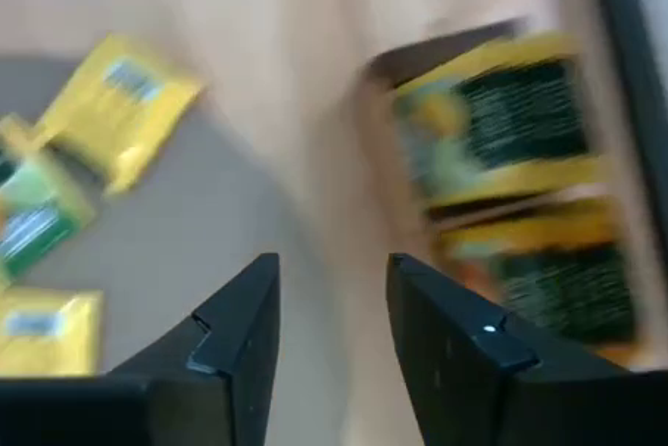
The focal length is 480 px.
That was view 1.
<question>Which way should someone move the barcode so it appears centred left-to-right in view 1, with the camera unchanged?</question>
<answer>Right.</answer>
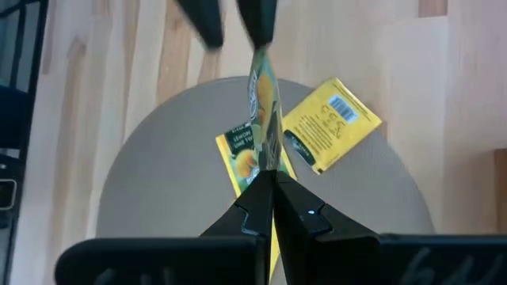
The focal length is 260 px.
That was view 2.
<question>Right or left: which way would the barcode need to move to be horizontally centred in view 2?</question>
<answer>Left.</answer>
